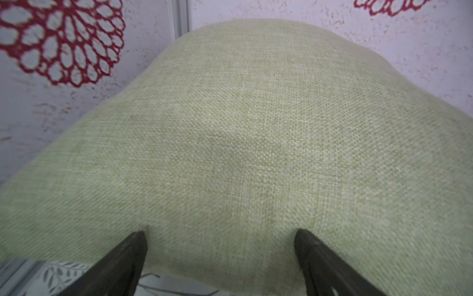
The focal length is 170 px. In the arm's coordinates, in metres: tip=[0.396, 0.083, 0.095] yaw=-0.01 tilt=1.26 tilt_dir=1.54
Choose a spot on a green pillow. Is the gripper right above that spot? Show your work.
Green pillow: pixel (256, 128)
Where the gripper would land: (225, 240)
Gap right in the image ~ 0.017 m
Gap up in the image ~ 0.052 m
Image right, in the arm's axes = (cos(yaw), sin(yaw)) = (cos(-0.01), sin(-0.01)) = (1.000, -0.010)
Image up, in the arm's axes = (-sin(yaw), cos(yaw)) = (0.010, 1.000)
Move = gap right * image right + gap up * image up = 0.017 * (1.000, -0.010) + 0.052 * (0.010, 1.000) = (0.018, 0.052) m
Target = tip + move = (0.396, 0.083) + (0.018, 0.052) = (0.414, 0.135) m
Distance to move = sqrt(0.018**2 + 0.052**2) = 0.055 m
Lined up (within 0.02 m)? 0.055 >= 0.02, so no
